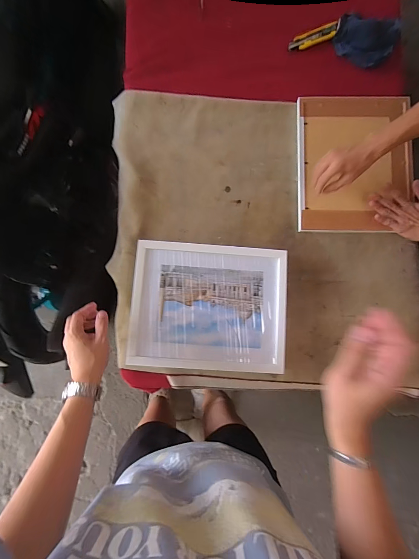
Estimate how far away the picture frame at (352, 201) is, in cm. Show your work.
Opposite edges: (355, 97), (355, 232)
Actual span ~ 31.8 cm
Span in the image = 232 - 97 = 135 px
Focal length ~ 290 px
Distance from the camera = focal length * actual span / span in the image = 290 * 31.8 / 135 = 68.3 cm
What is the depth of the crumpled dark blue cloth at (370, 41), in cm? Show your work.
Opposite edges: (332, 41), (400, 41)
Actual span ~ 16.5 cm
Span in the image = 400 - 332 = 68 px
Distance from the camera = focal length * actual span / span in the image = 290 * 16.5 / 68 = 70.4 cm
